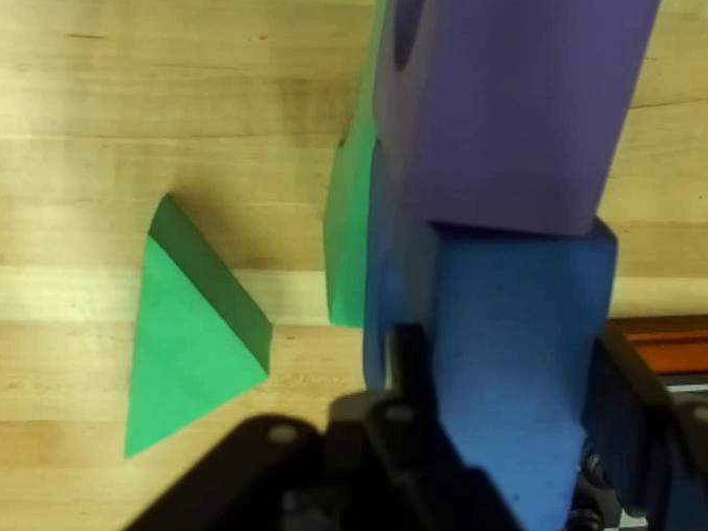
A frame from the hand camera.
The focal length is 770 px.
the spot at pixel x=160, y=484 z-depth (centimetres): 36.7
the spot at pixel x=395, y=296 z distance from camera (centimetres): 18.2
straight-line distance the purple block at x=537, y=83 to the spot at pixel x=23, y=279 (centimetres): 24.8
closer to camera (the purple block at x=537, y=83 vs the spot at pixel x=311, y=28): purple block at x=537, y=83
lens-to-blue block at x=527, y=305 distance (centimetres): 15.0
the spot at pixel x=154, y=321 camera range (centimetres): 28.1
distance from camera to the spot at pixel x=23, y=279 (centimetres): 31.4
